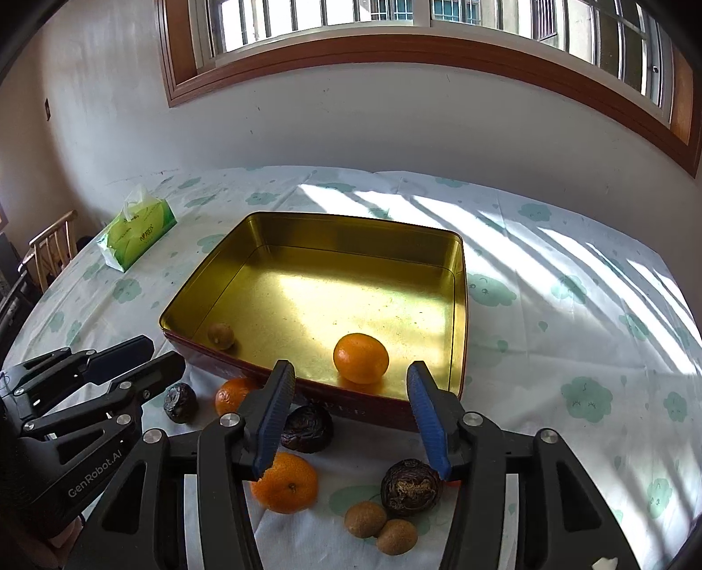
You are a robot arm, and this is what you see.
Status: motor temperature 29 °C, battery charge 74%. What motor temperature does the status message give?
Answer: The motor temperature is 29 °C.
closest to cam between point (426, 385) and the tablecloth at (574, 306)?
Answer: Point (426, 385)
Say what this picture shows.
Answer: A gripper is reaching over a table where orange fruits and some small brown and dark round items lie in and around a gold-coloured tin.
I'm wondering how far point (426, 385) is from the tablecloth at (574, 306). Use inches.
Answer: Around 10.5 inches
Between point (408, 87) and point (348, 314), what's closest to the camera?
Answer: Point (348, 314)
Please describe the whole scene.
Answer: A table by a barred window is covered with a white cloth that has pale green cloud-like shapes, and sunlight falls across it in stripes. A shallow gold-coloured tin holds an orange fruit and a small brown round item, with more fruits and dark wrinkled items in front of it. A green pack of tissues sits to the left, and black gripper parts with blue pads reach in from the bottom.
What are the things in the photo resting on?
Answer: A table with a white patterned cloth
